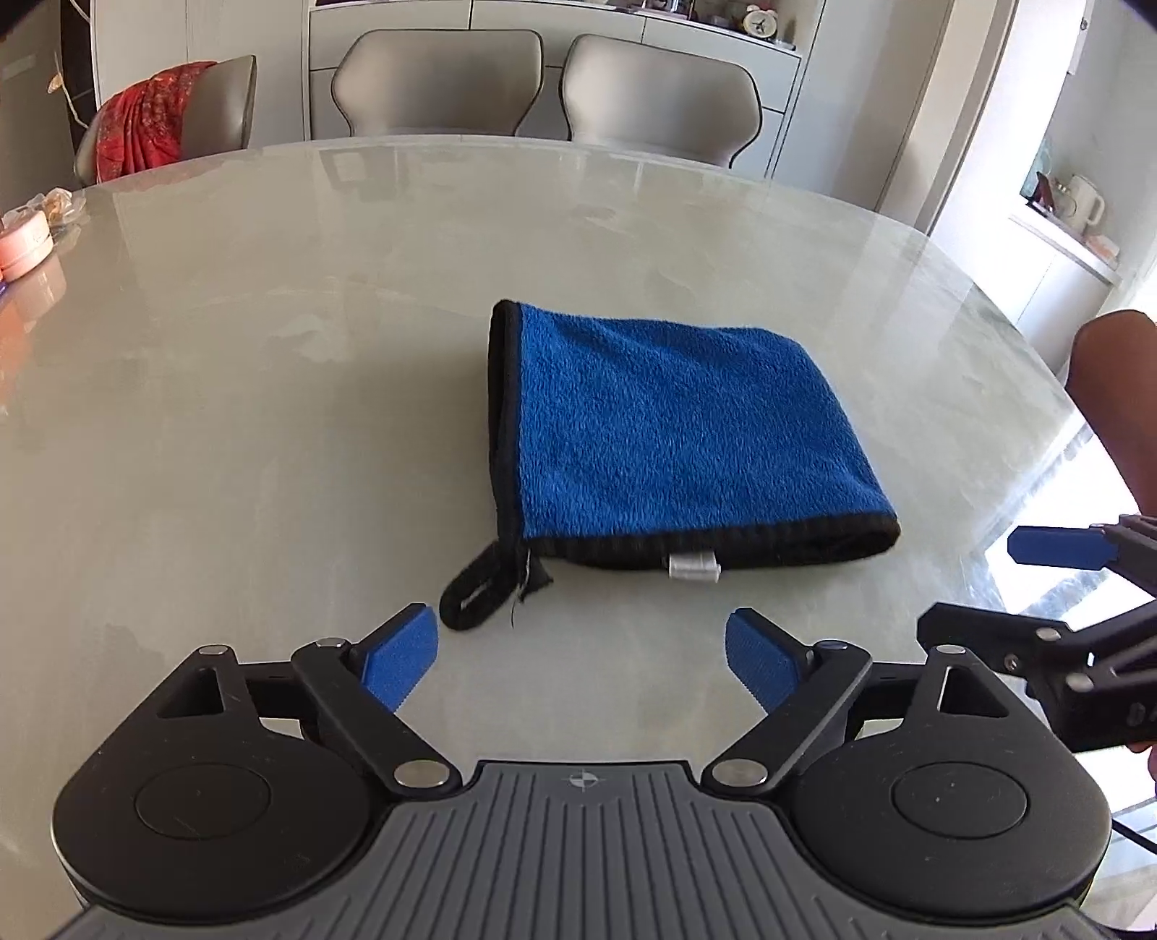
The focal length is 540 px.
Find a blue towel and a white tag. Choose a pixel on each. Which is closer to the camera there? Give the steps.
Blue towel: at (688, 427), depth ≈ 24.6 cm
White tag: at (693, 566), depth ≈ 20.6 cm
Depths: 20.6 < 24.6
Closer to the camera: white tag
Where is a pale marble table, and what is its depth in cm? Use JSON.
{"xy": [290, 362], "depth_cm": 26.7}
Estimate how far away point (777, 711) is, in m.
0.074
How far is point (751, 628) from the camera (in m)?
0.120
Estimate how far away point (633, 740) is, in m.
0.174
